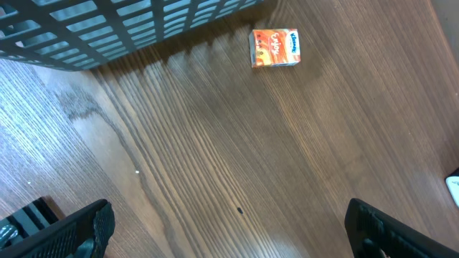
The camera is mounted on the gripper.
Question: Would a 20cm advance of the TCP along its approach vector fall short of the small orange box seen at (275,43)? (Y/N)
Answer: Y

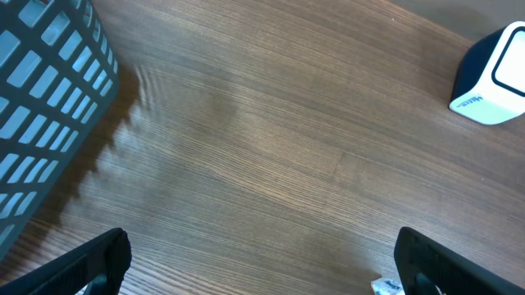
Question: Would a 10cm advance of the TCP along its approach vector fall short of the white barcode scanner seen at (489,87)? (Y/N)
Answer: Y

